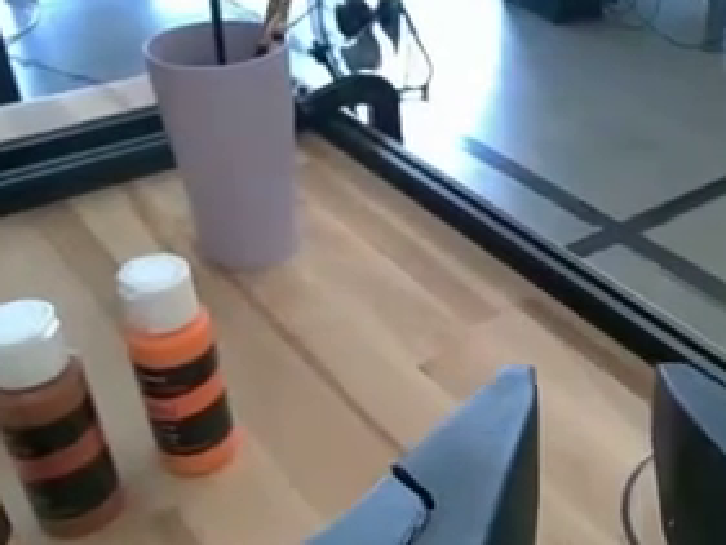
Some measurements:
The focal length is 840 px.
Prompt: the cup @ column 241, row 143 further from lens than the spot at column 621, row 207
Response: nope

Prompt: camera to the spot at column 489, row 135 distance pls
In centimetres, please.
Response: The spot at column 489, row 135 sits about 261.1 centimetres away.

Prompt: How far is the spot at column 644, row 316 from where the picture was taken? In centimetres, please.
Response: Estimated at 44.1 centimetres.

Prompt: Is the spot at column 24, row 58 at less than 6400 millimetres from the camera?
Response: yep

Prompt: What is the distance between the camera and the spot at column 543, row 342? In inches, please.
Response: About 17.7 inches.

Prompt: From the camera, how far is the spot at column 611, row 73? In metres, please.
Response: The depth is 2.976 metres.

